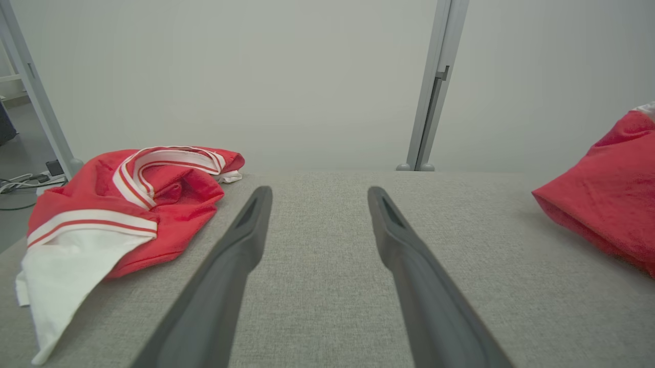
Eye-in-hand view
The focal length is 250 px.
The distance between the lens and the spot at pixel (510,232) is 10.7 inches.
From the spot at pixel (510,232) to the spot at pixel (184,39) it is 27.7 inches.
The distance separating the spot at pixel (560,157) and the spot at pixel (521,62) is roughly 12.9 inches.
